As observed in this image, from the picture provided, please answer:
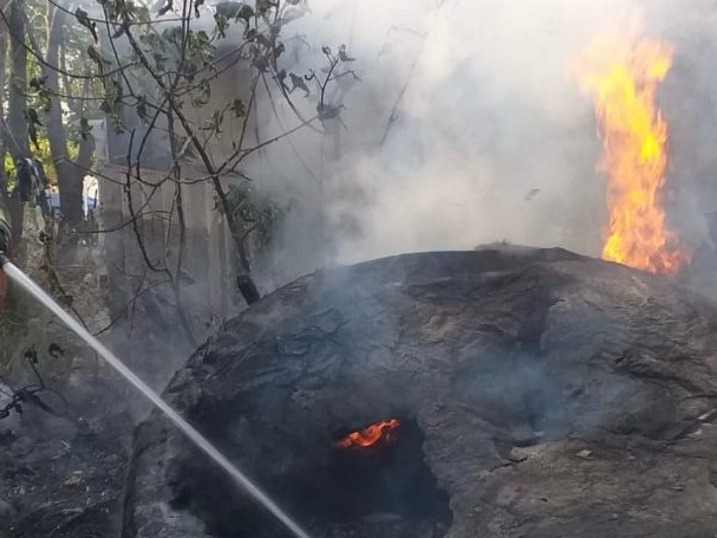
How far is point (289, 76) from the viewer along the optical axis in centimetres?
614

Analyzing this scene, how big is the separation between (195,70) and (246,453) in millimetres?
2543

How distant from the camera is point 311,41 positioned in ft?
21.5

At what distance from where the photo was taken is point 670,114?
6.00 meters

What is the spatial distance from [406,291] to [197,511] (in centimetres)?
130

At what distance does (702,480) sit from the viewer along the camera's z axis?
3197 millimetres

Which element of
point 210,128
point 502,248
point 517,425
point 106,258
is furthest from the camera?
point 106,258

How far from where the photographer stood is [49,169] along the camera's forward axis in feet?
50.7

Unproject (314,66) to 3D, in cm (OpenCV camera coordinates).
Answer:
(-29, -131, 653)

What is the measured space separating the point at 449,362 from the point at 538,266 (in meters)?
0.67

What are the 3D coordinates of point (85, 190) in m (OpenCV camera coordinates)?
(-4.01, -1.14, 14.66)

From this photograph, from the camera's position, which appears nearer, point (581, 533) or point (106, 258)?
point (581, 533)

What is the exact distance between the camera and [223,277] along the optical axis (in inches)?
273

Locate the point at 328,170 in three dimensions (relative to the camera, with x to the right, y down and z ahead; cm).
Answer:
(-20, -65, 666)

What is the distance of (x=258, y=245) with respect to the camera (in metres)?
6.62

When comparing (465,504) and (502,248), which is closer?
(465,504)

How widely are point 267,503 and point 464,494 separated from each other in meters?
0.80

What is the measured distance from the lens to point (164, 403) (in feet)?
12.8

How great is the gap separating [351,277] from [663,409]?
4.76 feet

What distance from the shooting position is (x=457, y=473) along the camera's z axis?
11.0 feet

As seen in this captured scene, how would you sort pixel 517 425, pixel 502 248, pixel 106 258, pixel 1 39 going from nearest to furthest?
1. pixel 517 425
2. pixel 502 248
3. pixel 106 258
4. pixel 1 39

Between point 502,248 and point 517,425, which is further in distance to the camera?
point 502,248

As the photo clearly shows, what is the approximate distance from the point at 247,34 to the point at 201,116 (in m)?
1.54
